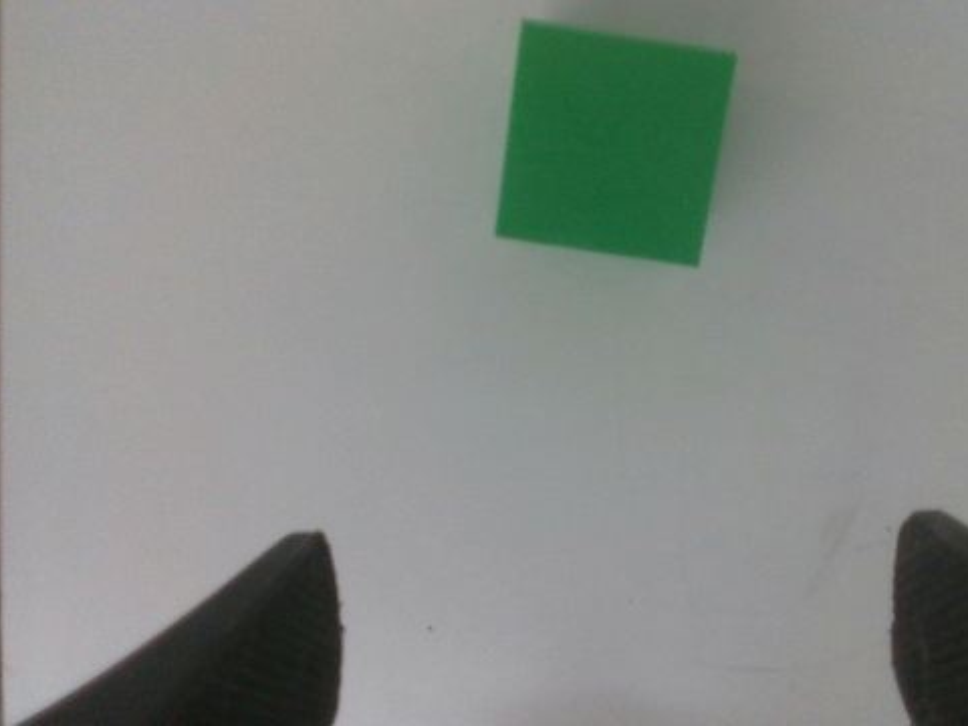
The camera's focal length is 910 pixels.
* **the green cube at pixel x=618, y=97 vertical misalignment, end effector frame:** up by 5 centimeters
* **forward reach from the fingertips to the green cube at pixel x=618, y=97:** 11 centimeters
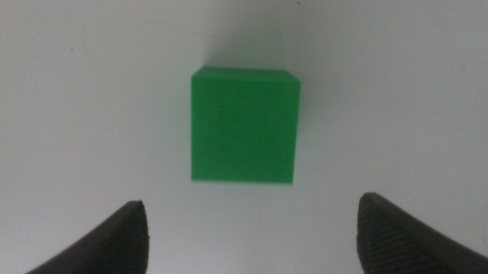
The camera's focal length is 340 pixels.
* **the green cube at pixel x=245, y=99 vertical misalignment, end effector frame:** up by 3 centimeters
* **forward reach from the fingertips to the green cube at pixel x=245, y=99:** 5 centimeters
